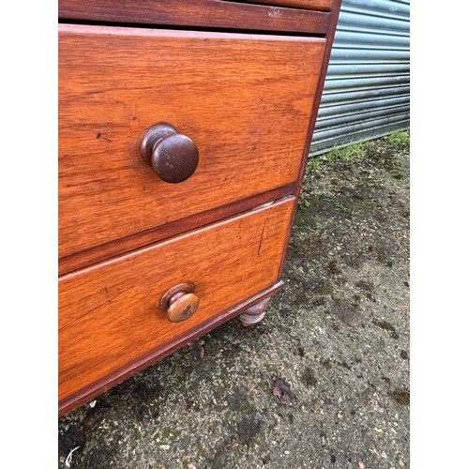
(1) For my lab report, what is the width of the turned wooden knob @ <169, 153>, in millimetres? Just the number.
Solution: 55
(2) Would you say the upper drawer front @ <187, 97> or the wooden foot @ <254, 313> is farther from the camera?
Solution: wooden foot
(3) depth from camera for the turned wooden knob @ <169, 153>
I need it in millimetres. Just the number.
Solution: 652
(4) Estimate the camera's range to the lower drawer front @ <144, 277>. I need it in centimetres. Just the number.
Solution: 81.8
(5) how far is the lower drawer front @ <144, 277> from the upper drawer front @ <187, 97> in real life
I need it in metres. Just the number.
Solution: 0.271
